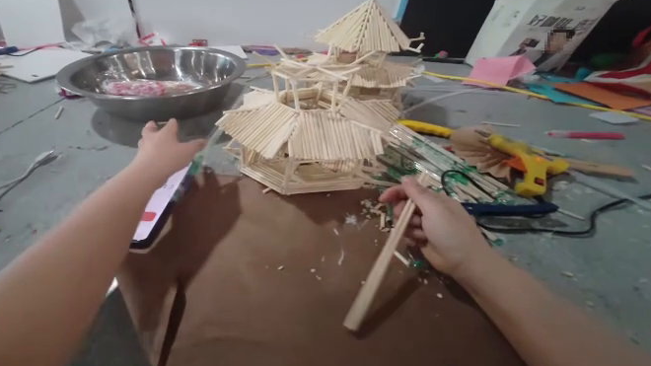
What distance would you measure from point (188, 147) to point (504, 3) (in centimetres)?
90.9

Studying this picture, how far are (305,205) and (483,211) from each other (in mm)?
206

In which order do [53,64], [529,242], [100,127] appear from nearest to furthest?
1. [529,242]
2. [100,127]
3. [53,64]

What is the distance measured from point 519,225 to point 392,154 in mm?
183

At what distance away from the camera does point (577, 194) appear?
494 mm

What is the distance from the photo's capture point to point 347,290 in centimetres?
33.5

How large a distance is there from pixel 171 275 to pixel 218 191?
0.14 meters

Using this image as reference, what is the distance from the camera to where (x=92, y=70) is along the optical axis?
45.0 centimetres

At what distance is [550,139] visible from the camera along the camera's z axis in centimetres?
61.2

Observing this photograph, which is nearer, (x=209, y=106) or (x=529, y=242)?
(x=529, y=242)

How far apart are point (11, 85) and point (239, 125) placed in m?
0.67

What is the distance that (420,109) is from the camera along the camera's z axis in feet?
2.19

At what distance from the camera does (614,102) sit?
749 millimetres

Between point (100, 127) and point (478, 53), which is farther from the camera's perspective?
point (478, 53)

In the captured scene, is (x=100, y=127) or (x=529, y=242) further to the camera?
(x=100, y=127)

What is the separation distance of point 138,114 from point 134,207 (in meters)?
0.34

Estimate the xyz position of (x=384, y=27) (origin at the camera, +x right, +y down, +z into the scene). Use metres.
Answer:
(0.097, -0.328, 0.461)

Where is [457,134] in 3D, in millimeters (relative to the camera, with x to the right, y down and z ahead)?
(216, -114, 558)

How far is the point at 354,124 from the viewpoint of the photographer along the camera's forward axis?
35.6cm

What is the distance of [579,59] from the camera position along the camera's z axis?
3.215ft

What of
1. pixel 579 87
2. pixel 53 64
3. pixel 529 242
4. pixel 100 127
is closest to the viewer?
pixel 529 242

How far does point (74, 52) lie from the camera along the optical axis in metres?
0.70

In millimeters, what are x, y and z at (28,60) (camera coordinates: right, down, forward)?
(-784, -415, 638)
